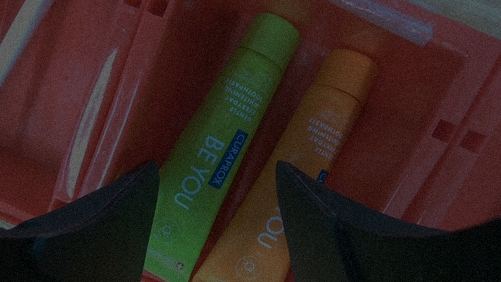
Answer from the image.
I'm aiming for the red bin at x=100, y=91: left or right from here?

Left

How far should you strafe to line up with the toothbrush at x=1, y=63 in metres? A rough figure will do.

Left by 0.11 m

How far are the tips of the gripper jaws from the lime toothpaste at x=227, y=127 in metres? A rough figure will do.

Around 0.02 m

